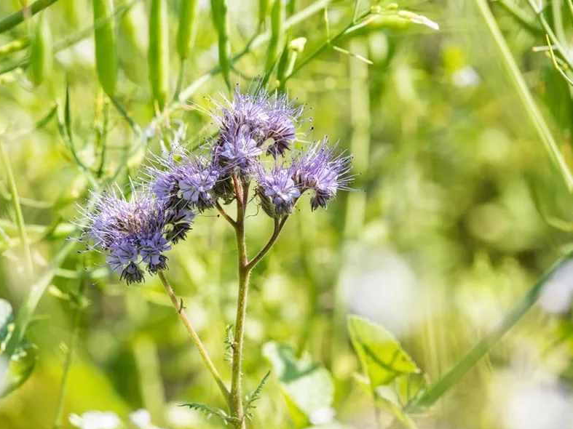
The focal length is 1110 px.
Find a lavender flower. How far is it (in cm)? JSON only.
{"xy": [215, 181], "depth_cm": 34.1}
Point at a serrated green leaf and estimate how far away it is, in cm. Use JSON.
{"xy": [300, 381], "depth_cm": 41.0}
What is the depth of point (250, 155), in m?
0.341
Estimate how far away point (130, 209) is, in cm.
35.5
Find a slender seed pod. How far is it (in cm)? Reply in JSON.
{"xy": [41, 52], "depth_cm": 36.2}
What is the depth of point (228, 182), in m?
0.349
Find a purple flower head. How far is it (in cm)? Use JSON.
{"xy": [134, 232], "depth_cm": 34.9}
